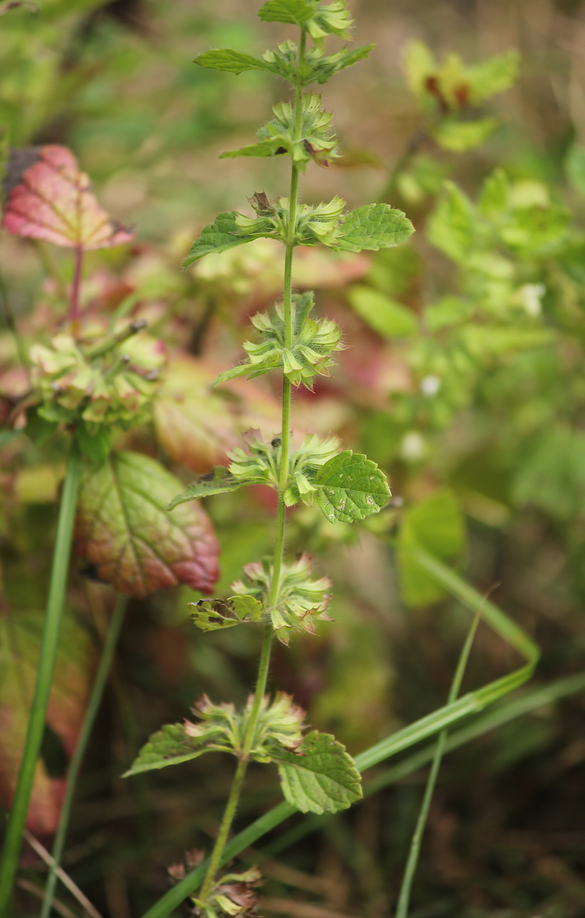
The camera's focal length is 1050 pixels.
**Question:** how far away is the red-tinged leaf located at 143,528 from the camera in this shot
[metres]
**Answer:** approximately 0.254 metres

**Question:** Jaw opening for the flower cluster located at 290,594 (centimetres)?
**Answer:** approximately 2.1 centimetres

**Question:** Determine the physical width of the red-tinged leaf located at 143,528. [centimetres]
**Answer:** approximately 3.0 centimetres

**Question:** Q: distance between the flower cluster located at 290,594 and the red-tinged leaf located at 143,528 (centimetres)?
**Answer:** approximately 5.1 centimetres

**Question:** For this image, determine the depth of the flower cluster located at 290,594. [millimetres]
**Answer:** approximately 219 millimetres

